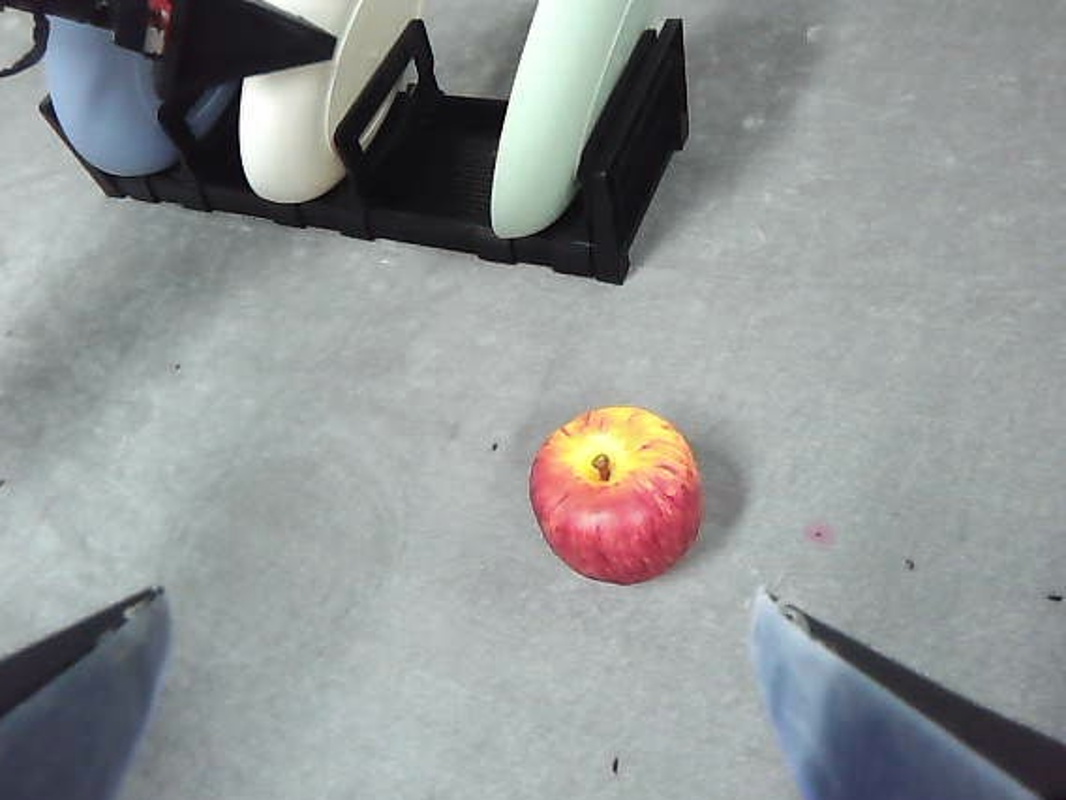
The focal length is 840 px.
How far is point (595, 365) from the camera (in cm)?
44.3
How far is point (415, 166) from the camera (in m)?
0.546
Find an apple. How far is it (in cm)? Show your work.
Position in the image: (612, 483)
Opposite edges: (586, 414), (651, 578)
Apparent size = sqrt((651 - 586)^2 + (578 - 414)^2) = 176 px
True size: about 7.3 cm
Depth = focal length * true size / apparent size = 840 * 7.3 / 176 = 34.8 cm
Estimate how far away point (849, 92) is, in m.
0.495
